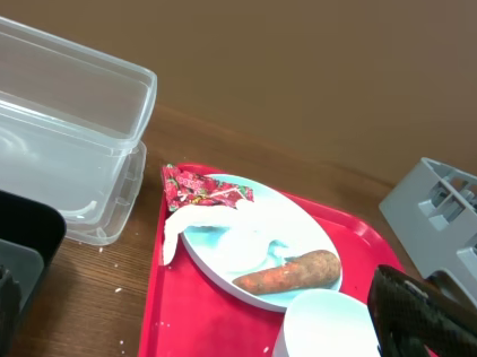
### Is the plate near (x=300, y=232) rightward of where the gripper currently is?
yes

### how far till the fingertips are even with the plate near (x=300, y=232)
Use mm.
271 millimetres or so.

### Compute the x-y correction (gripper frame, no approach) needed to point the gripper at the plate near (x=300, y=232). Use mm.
Move 122 millimetres right and 195 millimetres down.

